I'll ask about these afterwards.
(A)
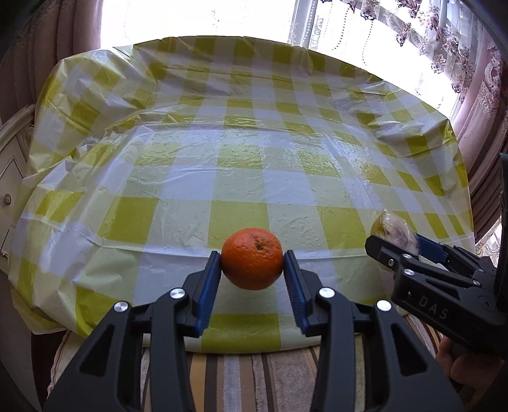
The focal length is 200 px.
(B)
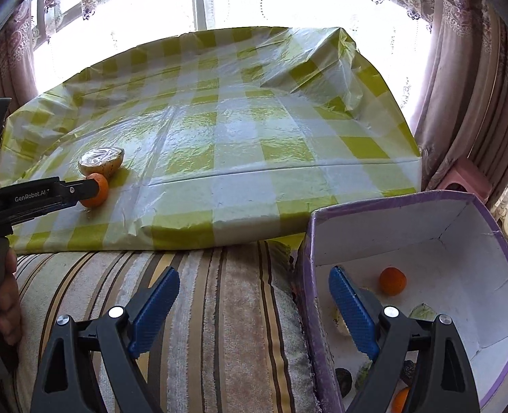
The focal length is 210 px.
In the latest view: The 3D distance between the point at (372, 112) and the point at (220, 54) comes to 47.1 centimetres.
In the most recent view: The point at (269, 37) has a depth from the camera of 48.1 centimetres.
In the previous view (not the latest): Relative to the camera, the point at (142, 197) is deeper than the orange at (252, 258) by 7.9 centimetres.
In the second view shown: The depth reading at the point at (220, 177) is 21.1 centimetres.
